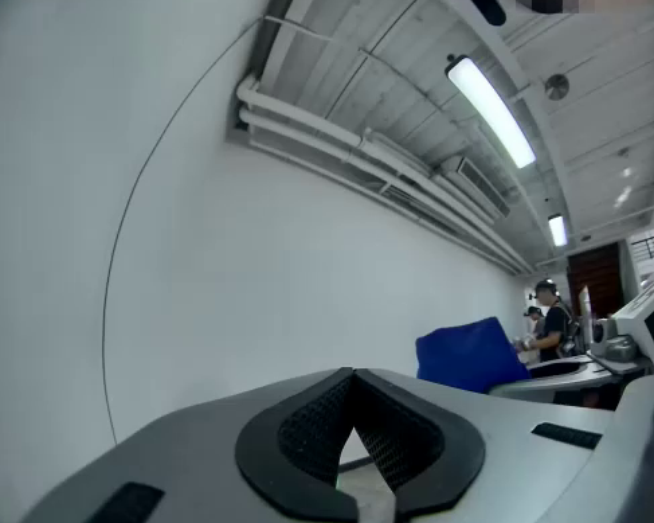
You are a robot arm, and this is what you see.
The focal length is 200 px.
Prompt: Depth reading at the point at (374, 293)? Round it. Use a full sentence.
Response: The photo places the point at (374, 293) at a depth of 1.8 m.

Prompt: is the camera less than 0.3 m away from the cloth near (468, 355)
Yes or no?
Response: Yes

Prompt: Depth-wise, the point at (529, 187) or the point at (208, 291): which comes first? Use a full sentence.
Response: Comparing the point at (529, 187) with the point at (208, 291), the nearer to the camera is the point at (208, 291).

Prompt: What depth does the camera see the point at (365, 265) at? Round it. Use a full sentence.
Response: From the viewpoint of this photo, the point at (365, 265) is 1.8 m away.

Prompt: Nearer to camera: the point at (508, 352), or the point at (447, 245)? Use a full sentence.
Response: Between the point at (508, 352) and the point at (447, 245), the one more in the foreground is the point at (508, 352).

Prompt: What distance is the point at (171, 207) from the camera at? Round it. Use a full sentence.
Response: From the viewpoint of this photo, the point at (171, 207) is 0.9 m away.

